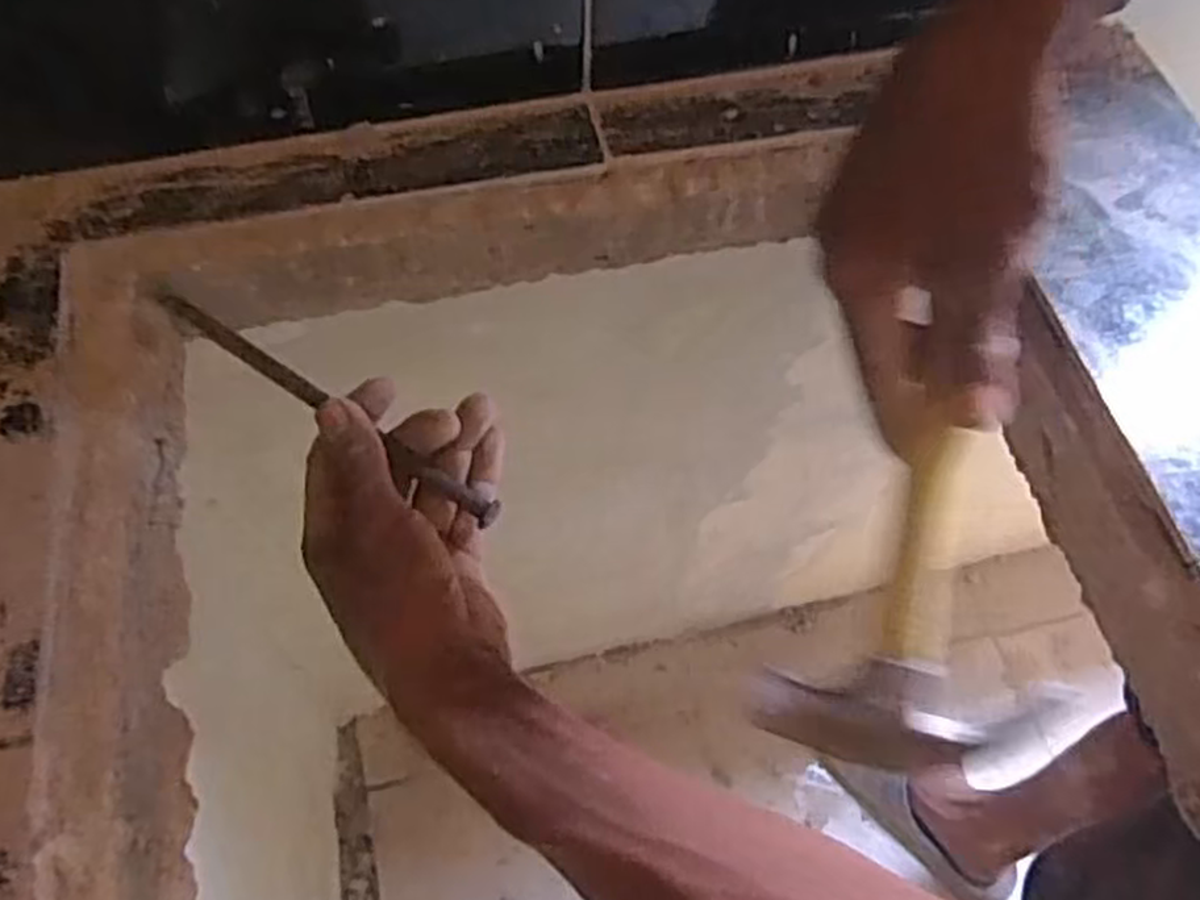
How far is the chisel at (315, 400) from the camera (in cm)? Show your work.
Edge pixels: (157, 295), (496, 518)
Real size ≈ 18.5 cm
Size in pixels = √((496 - 157)² + (518 - 295)²) = 406 px
Focal length ≈ 960 px
Depth = focal length × real size / size in pixels = 960 × 18.5 / 406 = 43.7 cm
